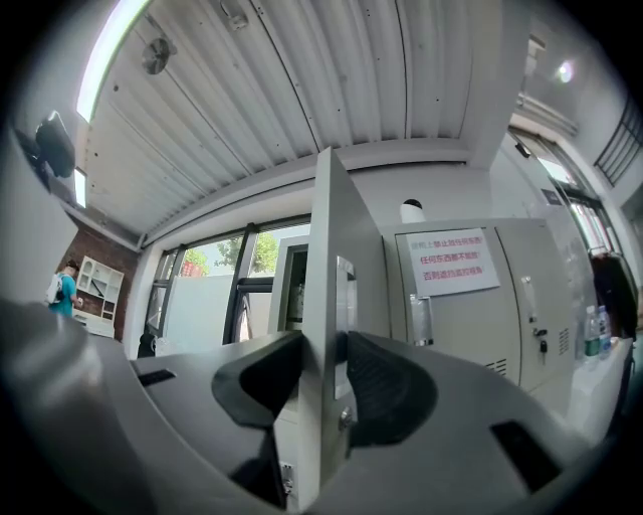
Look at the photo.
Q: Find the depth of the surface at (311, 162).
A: 3.7 ft
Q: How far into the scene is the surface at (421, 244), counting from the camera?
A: 1.0 ft
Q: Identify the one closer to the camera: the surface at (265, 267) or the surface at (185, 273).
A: the surface at (265, 267)
